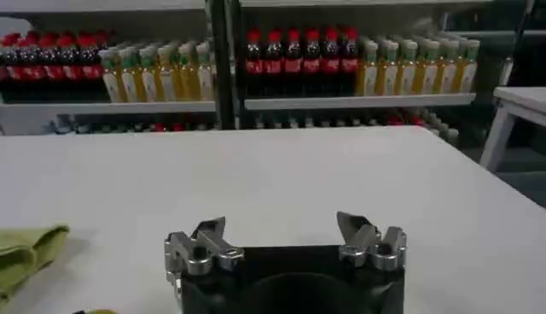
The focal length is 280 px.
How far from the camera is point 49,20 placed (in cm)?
124.8

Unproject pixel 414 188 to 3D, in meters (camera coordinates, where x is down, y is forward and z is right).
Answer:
(0.038, 0.395, 0.198)

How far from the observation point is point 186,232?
0.33 meters

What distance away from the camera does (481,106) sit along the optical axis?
3.539 ft

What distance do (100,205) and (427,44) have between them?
1.14 meters

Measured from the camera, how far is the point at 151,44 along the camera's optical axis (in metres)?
1.12

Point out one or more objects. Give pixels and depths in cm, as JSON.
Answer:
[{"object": "shirt", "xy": [26, 252], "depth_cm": 26.6}]

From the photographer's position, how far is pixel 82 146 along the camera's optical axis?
54.5cm

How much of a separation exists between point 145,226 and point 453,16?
150.7 centimetres

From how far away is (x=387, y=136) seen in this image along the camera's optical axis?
560 mm

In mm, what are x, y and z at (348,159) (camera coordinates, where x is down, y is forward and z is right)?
(-2, 477, 126)

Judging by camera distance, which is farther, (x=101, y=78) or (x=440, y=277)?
(x=101, y=78)

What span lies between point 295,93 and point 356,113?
37.3 centimetres

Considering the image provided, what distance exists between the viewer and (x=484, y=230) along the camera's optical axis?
31.5 cm

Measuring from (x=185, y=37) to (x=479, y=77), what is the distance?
1243 mm

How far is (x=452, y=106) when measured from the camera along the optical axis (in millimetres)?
1237

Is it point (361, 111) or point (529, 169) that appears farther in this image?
point (529, 169)
